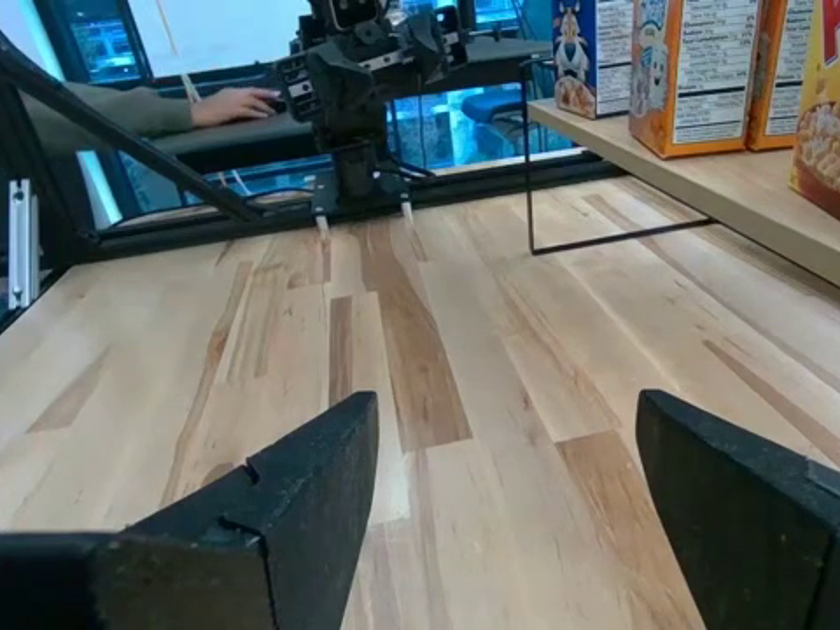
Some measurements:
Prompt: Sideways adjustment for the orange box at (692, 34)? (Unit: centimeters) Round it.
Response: Roughly 10 cm to the right.

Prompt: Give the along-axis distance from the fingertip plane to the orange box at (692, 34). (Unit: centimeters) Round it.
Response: Estimated 20 cm.

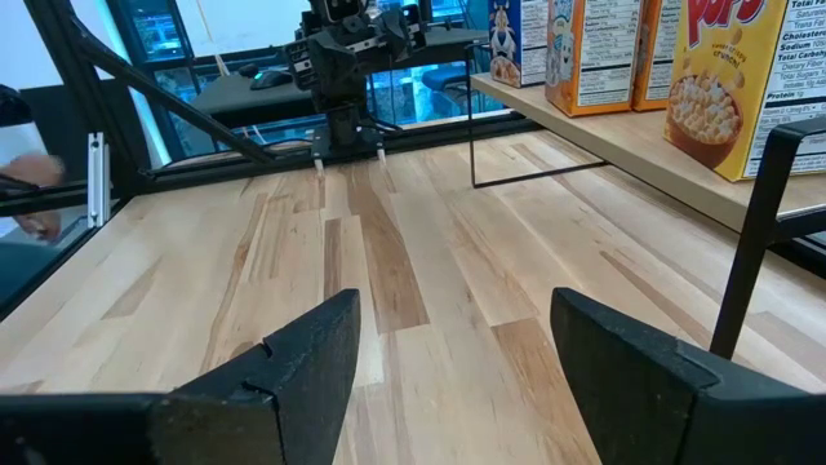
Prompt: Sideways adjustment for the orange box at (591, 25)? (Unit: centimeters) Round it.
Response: Roughly 10 cm to the right.

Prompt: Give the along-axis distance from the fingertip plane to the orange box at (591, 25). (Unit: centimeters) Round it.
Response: Estimated 20 cm.

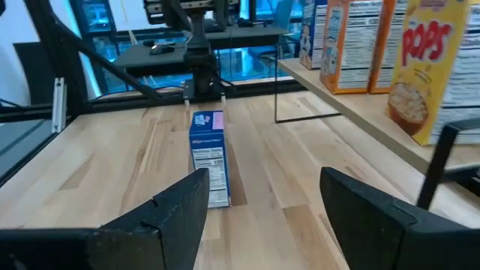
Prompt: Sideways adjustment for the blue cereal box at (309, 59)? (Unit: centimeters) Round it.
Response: Roughly 10 cm to the right.

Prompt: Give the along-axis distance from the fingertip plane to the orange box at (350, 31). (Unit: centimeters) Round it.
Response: Estimated 20 cm.

